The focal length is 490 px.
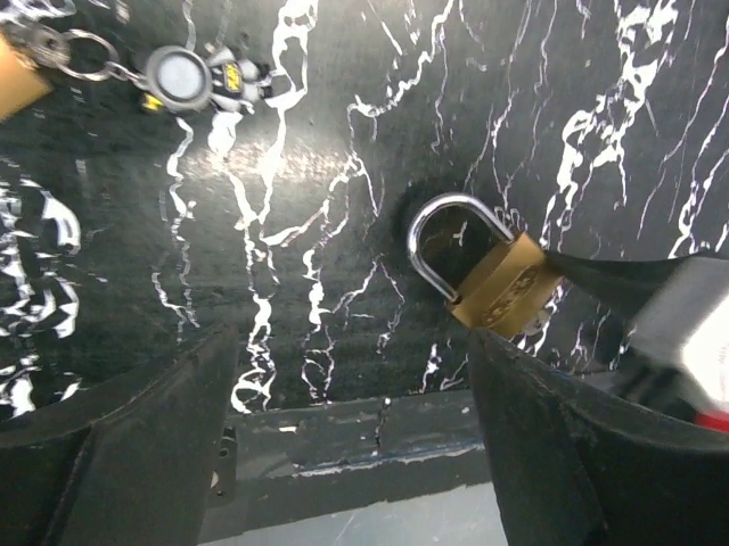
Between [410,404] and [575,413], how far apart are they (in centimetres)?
31.0

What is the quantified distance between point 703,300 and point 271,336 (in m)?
0.226

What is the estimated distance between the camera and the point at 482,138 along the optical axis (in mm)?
293

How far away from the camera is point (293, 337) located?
0.312 meters

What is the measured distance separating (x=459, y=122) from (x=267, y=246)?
13.0 cm

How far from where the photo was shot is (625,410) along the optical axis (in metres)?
0.084

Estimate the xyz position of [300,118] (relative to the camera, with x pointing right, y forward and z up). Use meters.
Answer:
(-0.033, 0.251, 0.078)

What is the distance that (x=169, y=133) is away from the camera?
0.763 ft

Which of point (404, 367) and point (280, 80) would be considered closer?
point (280, 80)

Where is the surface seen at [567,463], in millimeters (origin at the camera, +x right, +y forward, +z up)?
(34, 81, -32)

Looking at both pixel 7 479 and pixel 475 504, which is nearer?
pixel 7 479

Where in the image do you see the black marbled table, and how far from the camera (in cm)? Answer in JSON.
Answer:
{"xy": [317, 205], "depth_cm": 27.6}

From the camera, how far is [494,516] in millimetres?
505

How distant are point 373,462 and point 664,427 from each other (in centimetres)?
35.1

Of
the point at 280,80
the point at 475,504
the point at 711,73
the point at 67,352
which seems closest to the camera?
the point at 280,80

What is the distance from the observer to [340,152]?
26.6 cm

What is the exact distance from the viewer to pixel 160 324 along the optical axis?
0.277 metres

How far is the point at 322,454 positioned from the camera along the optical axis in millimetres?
374
